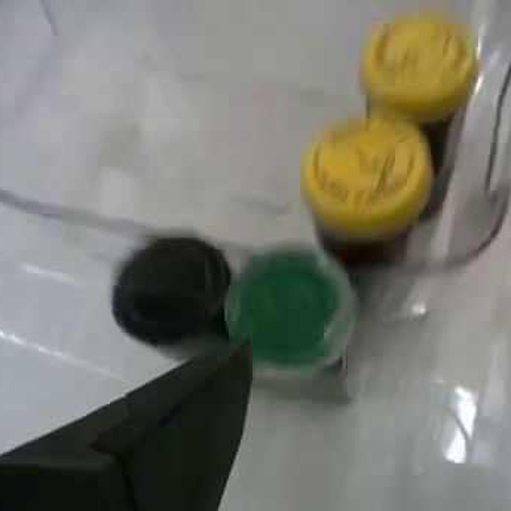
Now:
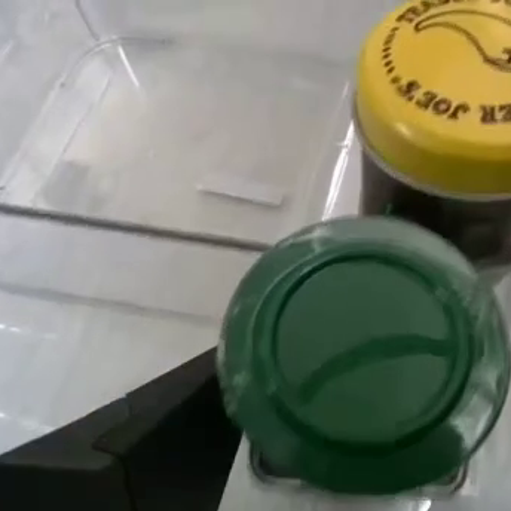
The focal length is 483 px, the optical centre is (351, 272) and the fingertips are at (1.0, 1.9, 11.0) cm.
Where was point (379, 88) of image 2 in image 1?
[309, 180]
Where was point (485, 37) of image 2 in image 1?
[365, 153]
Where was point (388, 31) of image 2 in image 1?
[316, 148]
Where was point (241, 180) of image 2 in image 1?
[259, 192]
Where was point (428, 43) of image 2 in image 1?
[336, 155]
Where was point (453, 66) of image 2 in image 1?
[346, 168]
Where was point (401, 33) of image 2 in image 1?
[324, 149]
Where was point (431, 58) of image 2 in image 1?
[337, 163]
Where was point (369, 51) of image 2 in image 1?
[306, 159]
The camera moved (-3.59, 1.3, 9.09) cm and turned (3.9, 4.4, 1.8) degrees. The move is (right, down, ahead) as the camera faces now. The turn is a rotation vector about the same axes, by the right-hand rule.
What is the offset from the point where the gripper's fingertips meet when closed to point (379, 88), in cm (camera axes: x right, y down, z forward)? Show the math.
Same point in image 1: (309, 180)
Lens distortion: small
Without the rotation = (309, 180) rotated by (-3.9, -4.4, -1.8) degrees = (270, 215)
Shift in y = 215 - 88 = 127 px
Pixels from centre = 215 - 272 = -57 px
Depth = (focal length × move down - pixels from centre × move ahead) / shift = (483 × 1.3 - (-57) × 9.09) / 127 = (627.9 - (-518.13)) / 127 = 1146.03 / 127 = 9.0 cm
Right of the camera = (x - centre x) × depth / focal length = (379 - 351) × 9.0 / 483 = 0.5 cm
Down from the camera = (y - centre y) × depth / focal length = (88 - 272) × 9.0 / 483 = -3.4 cm
From the fingertips = (right, down, depth) - fingertips = (0.5, -3.4, 9.0) - (1.0, 1.9, 11.0) = (-0.5, -5.3, -2.0) cm
Between the fingers? no
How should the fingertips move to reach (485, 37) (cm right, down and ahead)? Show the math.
Same point in image 1: (365, 153)
Lens distortion: small
Without the rotation = (365, 153) rotated by (-3.9, -4.4, -1.8) degrees = (325, 187)
Shift in x = 325 - 485 = -160 px
Pixels from centre = 325 - 351 = -26 px
Depth = (focal length × move right - pixels from centre × move ahead) / shift = (483 × (-3.59) - (-26) × 9.09) / (-160) = (-1733.97 - (-236.34)) / (-160) = -1497.63 / (-160) = 9.4 cm
Right of the camera = (x - centre x) × depth / focal length = (485 - 351) × 9.4 / 483 = 2.6 cm
Down from the camera = (y - centre y) × depth / focal length = (37 - 272) × 9.4 / 483 = -4.6 cm
From the fingertips = (right, down, depth) - fingertips = (2.6, -4.6, 9.4) - (1.0, 1.9, 11.0) = (1.6, -6.5, -1.6) cm
Between the fingers? no
